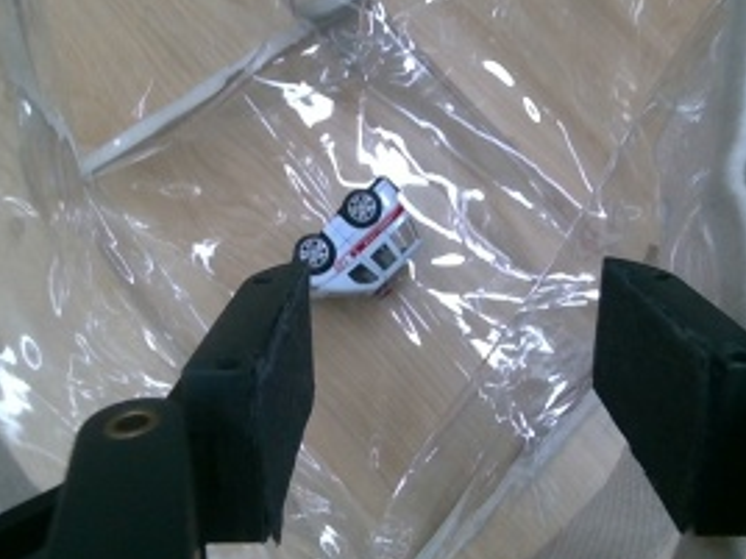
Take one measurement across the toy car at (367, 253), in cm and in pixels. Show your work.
Real size ~ 3.6 cm
Opposite edges: (332, 216), (391, 279)
Apparent size = sqrt((391 - 332)**2 + (279 - 216)**2) = 86 px
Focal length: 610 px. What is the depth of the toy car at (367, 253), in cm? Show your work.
Depth = focal length * real size / apparent size = 610 * 3.6 / 86 = 25.5 cm
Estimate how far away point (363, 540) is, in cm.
25.2
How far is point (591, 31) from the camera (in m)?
0.351
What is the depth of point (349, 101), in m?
0.318
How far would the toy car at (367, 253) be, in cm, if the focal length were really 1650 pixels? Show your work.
Depth = focal length * real size / apparent size = 1650 * 3.6 / 86 = 69.1 cm
